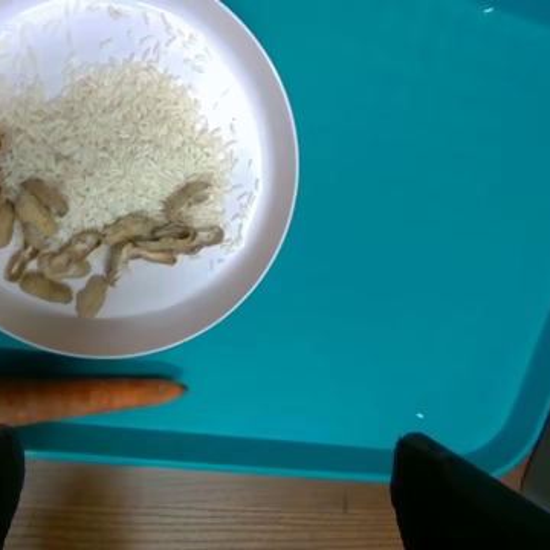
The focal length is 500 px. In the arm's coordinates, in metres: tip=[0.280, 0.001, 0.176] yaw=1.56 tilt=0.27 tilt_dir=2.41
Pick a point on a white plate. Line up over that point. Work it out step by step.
White plate: pixel (168, 303)
Going straight down, the gripper lands at: (147, 260)
Gap right in the picture ≈ 0.011 m
Gap up in the picture ≈ -0.026 m
Picture right, in the arm's axes = (cos(yaw), sin(yaw)) = (cos(1.56), sin(1.56)) = (0.011, 1.000)
Picture up, in the arm's axes = (-sin(yaw), cos(yaw)) = (-1.000, 0.011)
Move = gap right × picture right + gap up × picture up = 0.011 × (0.011, 1.000) + (-0.026) × (-1.000, 0.011) = (0.026, 0.011) m
New position = tip + move = (0.280, 0.001) + (0.026, 0.011) = (0.306, 0.012) m
Length of the move = √(0.026² + 0.011²) = 0.028 m
Lined up to begin with (within 0.02 m)? 0.028 ≥ 0.02, so no
